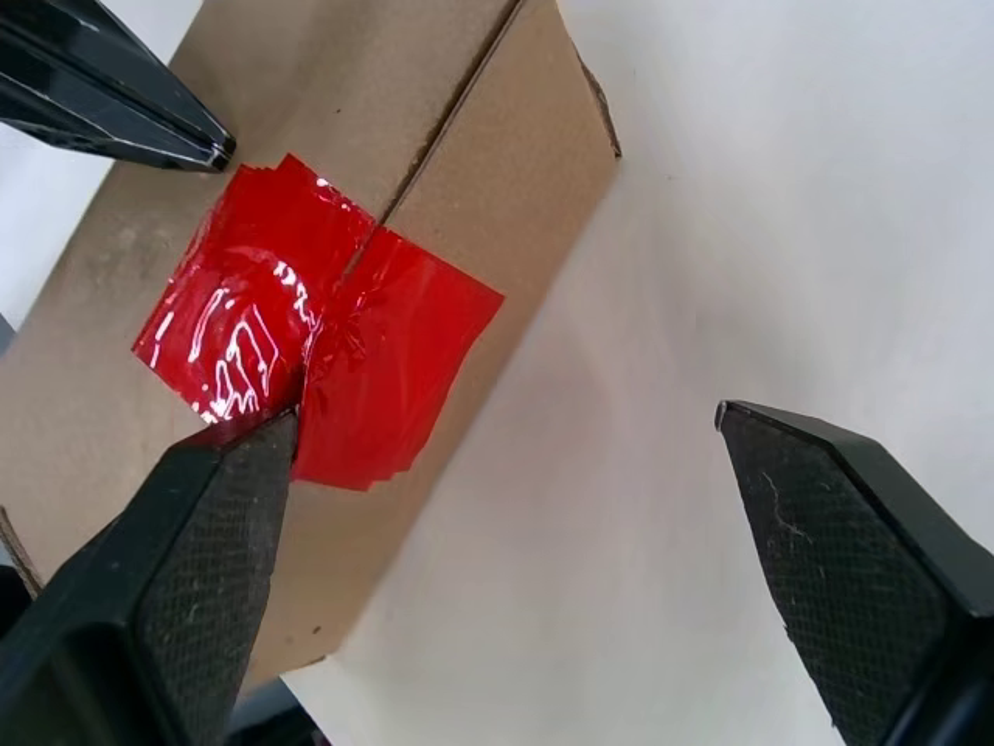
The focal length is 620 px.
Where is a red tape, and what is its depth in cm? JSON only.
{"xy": [264, 325], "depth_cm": 10.1}
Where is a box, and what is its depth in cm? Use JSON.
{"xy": [454, 115], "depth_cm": 10.4}
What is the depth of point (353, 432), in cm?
11.3
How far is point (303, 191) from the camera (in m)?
0.106
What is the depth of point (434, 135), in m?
0.104
